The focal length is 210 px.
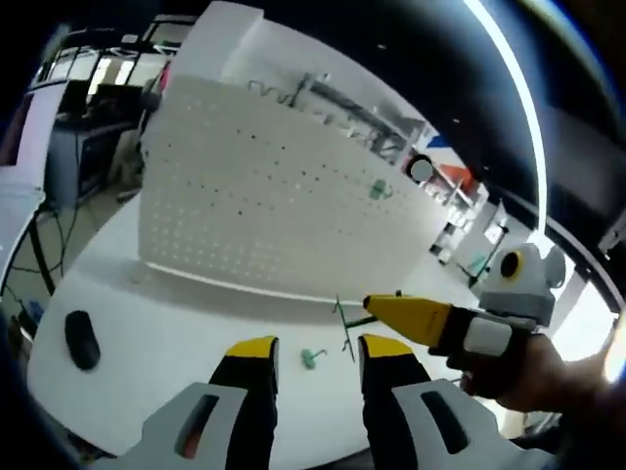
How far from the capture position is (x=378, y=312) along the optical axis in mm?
110

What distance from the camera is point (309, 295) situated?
1.670 feet

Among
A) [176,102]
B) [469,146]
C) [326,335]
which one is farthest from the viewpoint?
[469,146]

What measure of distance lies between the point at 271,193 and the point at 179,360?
12.52 inches

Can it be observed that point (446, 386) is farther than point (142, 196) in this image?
No

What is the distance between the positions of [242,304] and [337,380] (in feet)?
0.817

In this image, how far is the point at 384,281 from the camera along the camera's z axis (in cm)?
57.8

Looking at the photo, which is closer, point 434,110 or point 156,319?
point 156,319

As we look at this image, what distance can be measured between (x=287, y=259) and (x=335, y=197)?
0.161m

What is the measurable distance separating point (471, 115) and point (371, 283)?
3167 mm

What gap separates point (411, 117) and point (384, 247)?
131.85 inches

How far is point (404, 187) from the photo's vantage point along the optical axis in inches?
16.41

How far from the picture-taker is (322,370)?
34.4 cm

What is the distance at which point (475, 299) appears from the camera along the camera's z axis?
1369mm

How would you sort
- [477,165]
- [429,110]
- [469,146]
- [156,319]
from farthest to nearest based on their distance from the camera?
[477,165] → [469,146] → [429,110] → [156,319]

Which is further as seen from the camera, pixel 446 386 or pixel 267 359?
pixel 267 359

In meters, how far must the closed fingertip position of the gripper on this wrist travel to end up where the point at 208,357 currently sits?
0.261

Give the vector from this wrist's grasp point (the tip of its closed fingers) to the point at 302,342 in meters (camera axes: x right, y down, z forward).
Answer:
(-0.024, 0.159, 0.264)

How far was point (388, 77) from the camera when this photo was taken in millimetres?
2213

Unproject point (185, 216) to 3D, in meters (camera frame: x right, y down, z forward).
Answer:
(-0.230, -0.039, 0.314)

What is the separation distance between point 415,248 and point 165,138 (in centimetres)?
62.7

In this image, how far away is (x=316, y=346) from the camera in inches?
15.56

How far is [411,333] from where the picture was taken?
98mm

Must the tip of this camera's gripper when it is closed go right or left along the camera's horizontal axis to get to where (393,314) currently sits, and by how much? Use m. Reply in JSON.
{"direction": "right", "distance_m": 0.046}

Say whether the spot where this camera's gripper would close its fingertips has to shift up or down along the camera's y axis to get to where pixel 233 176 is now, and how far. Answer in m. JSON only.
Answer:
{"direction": "up", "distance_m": 0.151}

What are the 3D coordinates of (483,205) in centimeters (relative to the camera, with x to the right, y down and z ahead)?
(419.9, -85.0, 391.2)

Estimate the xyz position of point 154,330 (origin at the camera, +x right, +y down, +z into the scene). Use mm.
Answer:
(-267, 150, 241)
